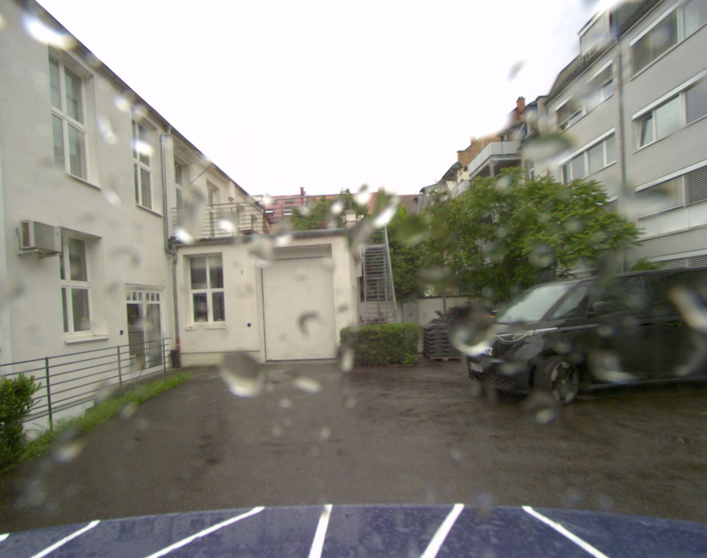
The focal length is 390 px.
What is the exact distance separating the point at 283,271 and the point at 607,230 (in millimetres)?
12512

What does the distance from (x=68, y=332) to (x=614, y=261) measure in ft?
70.1

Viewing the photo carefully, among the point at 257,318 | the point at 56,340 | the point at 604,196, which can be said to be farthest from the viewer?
the point at 604,196

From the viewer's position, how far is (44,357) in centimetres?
708

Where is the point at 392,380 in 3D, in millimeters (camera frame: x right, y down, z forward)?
(893, 2432, 9167)

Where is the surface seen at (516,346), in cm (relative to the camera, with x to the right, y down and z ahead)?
(234, 100, 573)

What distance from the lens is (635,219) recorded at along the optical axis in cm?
1772

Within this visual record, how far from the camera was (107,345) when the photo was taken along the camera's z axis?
8925 millimetres

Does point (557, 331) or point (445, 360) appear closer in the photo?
point (557, 331)

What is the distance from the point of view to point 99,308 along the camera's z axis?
8.91 m

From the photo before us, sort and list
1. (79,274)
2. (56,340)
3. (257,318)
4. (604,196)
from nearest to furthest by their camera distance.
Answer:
(56,340) < (79,274) < (257,318) < (604,196)

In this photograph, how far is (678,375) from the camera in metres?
5.69

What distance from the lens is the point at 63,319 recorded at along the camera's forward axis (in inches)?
320

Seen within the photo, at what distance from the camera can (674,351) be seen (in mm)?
5574

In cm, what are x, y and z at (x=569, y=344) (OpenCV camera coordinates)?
(298, 93, 557)

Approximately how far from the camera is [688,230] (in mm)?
15460

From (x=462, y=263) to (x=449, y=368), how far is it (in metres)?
8.41

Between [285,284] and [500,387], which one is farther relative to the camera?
[285,284]

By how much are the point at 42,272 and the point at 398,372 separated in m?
7.94

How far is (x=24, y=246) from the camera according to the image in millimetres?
6549

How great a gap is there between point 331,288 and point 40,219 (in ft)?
24.1

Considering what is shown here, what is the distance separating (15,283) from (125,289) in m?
3.17

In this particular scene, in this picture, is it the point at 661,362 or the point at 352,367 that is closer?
the point at 661,362
